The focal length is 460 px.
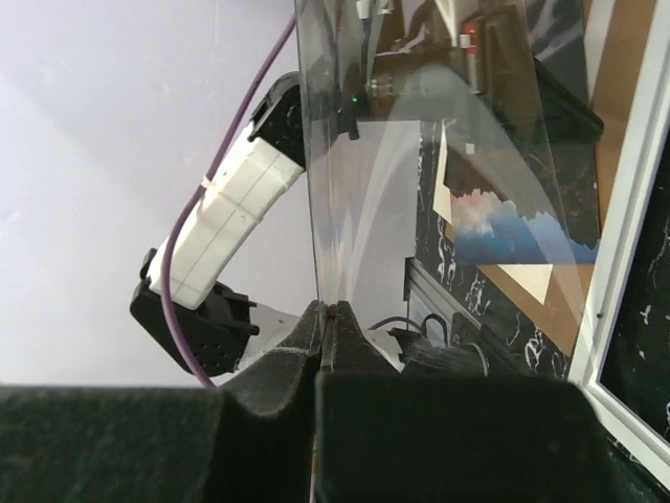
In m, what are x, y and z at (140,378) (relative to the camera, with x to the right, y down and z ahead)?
(-0.367, 0.241, 0.866)

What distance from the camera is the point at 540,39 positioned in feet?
1.474

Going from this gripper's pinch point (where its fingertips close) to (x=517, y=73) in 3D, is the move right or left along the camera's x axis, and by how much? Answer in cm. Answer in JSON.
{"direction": "right", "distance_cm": 13.8}

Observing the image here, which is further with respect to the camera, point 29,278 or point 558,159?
point 29,278

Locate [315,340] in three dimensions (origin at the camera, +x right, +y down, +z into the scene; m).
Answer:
(-0.004, 0.020, 0.105)

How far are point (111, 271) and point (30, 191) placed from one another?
0.173m

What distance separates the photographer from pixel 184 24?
2.252 ft

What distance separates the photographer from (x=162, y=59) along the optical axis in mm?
697

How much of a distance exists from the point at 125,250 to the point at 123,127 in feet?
0.672

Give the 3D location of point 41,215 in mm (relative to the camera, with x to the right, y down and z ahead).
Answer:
(-472, -58, 742)

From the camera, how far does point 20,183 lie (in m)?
0.722

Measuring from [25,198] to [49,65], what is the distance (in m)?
0.209

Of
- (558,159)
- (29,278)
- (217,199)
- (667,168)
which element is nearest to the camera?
(667,168)

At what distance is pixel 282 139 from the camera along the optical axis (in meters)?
0.385

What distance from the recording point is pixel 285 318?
1.718 feet

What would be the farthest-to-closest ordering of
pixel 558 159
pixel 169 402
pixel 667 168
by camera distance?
pixel 558 159
pixel 667 168
pixel 169 402

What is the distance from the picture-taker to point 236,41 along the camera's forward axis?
0.705 metres

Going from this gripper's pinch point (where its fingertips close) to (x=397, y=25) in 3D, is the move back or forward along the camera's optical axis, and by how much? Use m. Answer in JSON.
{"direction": "forward", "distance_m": 0.205}

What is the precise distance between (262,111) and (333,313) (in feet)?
1.042

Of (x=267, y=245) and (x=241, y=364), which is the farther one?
(x=267, y=245)

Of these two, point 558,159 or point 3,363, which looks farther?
point 3,363

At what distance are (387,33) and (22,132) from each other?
61.8 cm

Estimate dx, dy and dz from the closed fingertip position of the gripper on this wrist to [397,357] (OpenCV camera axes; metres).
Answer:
(0.079, 0.110, 0.401)

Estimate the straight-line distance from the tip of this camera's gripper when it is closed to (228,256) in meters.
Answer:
0.299

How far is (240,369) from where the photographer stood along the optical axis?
18.94 inches

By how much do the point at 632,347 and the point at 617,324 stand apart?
2.4 cm

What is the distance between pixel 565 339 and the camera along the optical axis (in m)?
0.447
